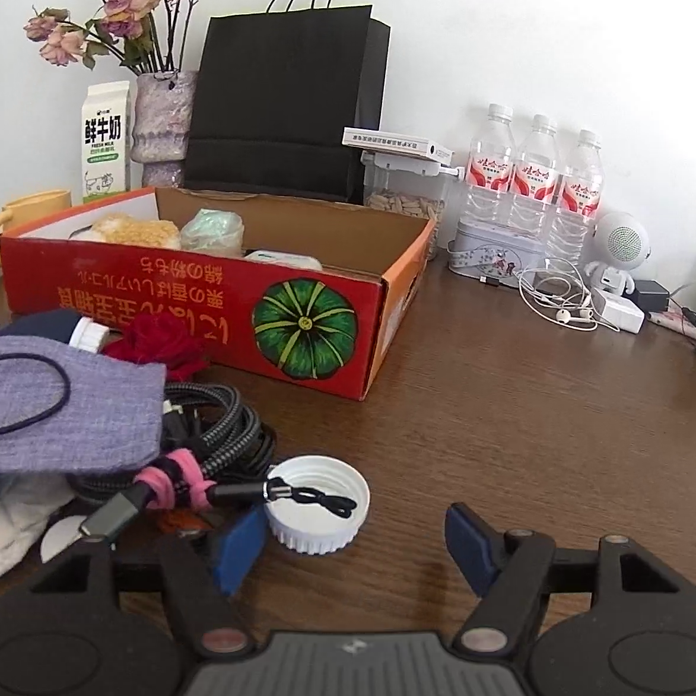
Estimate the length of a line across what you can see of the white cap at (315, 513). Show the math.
Real size ≈ 3.5 cm
Opposite edges: (312, 554), (321, 456)
Size in the image = √((321 - 312)² + (554 - 456)²) = 98 px
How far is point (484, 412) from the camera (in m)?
0.260
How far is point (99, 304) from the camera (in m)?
0.259
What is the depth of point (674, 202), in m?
0.469
